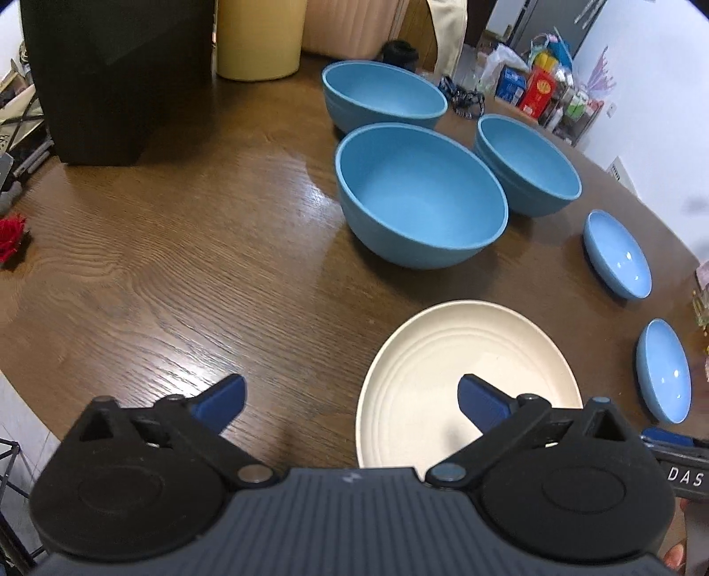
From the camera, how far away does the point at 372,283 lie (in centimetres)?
27.6

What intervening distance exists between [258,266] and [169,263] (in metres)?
0.079

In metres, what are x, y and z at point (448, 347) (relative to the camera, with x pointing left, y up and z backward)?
(-0.075, -0.039, -0.249)

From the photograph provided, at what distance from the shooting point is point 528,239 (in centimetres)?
34.8

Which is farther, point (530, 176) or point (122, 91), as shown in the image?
point (530, 176)

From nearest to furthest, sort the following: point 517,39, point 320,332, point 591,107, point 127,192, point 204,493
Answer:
point 204,493, point 320,332, point 127,192, point 591,107, point 517,39

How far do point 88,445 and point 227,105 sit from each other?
0.448 metres

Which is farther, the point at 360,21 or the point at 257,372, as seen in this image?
the point at 360,21

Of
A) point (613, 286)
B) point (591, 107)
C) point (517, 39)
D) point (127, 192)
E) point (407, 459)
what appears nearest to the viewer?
point (407, 459)

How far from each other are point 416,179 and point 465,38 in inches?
185.78

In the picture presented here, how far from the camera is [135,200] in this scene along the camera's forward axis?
27.2cm

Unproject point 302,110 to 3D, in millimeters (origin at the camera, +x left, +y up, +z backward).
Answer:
(67, 251, -390)

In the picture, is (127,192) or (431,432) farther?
(127,192)

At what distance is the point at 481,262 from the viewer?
312 mm

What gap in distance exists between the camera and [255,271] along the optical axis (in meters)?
0.260

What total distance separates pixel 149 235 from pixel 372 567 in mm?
304

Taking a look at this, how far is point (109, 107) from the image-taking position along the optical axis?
221 millimetres

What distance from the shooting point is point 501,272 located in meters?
0.312

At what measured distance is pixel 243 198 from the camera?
29.5 centimetres

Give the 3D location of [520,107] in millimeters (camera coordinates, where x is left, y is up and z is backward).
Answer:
(-970, 1101, -1502)

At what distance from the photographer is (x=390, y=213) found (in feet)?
1.005

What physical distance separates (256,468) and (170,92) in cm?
45.1

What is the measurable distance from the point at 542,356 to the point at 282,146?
34.2 centimetres
